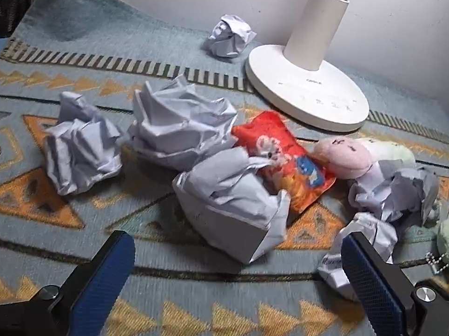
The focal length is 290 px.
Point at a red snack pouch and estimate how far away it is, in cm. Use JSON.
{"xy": [291, 171], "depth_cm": 18.6}
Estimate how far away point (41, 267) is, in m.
0.116
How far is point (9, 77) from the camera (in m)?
0.200
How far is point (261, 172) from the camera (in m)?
0.199
